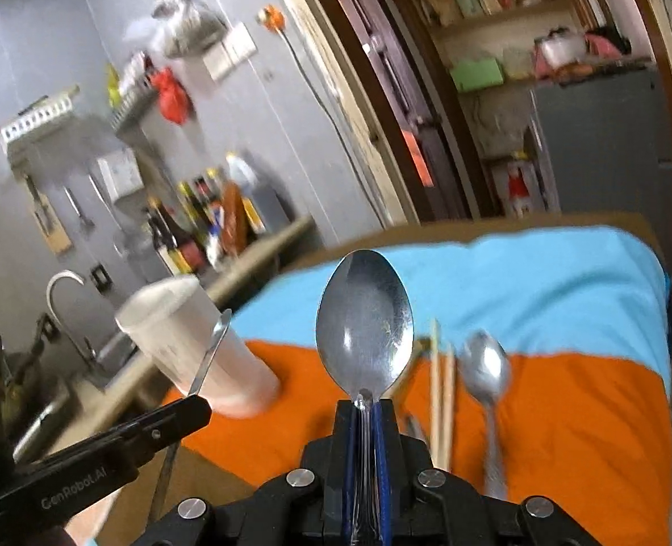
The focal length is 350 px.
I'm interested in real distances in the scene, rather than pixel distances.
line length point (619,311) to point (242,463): 32.4cm
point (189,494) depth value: 23.0cm
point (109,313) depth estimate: 93.8cm
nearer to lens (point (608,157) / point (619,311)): point (619,311)
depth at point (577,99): 69.4cm
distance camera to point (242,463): 24.6cm
